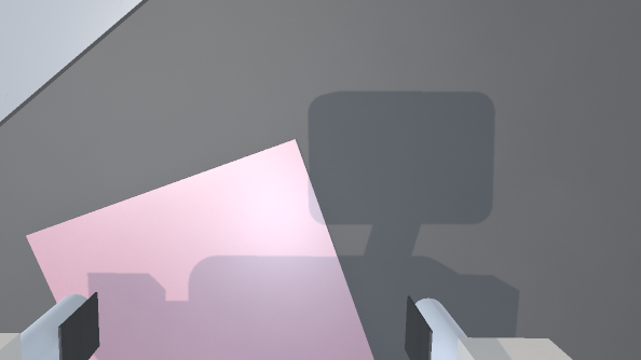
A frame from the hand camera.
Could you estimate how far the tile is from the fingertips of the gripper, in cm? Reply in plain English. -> Measured at the fingertips, my distance to the tile is 3.3 cm.
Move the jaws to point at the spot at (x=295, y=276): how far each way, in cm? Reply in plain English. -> In the plane at right angles to the fingers, the tool must move to align with the spot at (x=295, y=276) by 1.3 cm right and 0.4 cm up.
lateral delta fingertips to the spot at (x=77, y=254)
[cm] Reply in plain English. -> The left-right offset of the spot at (x=77, y=254) with respect to the end effector is 6.5 cm left.
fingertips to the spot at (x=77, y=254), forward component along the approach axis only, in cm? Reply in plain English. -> The forward distance from the fingertips along the tool axis to the spot at (x=77, y=254) is 2.7 cm.
